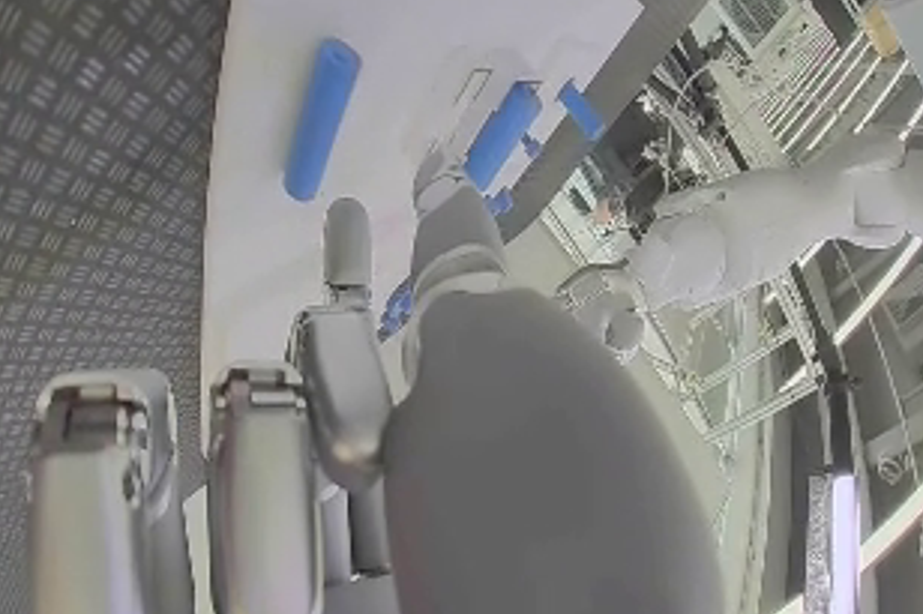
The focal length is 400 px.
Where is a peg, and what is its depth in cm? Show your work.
Position in the image: (325, 118)
Edge pixels: (298, 198), (342, 42)
Apparent span = √((342 - 298)² + (198 - 42)²) = 162 px
True span ≈ 5.0 cm
Depth = focal length × true span / apparent span = 400 × 5.0 / 162 = 12.3 cm
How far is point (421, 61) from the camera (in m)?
0.161
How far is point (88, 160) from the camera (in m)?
0.088
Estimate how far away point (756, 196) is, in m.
0.358
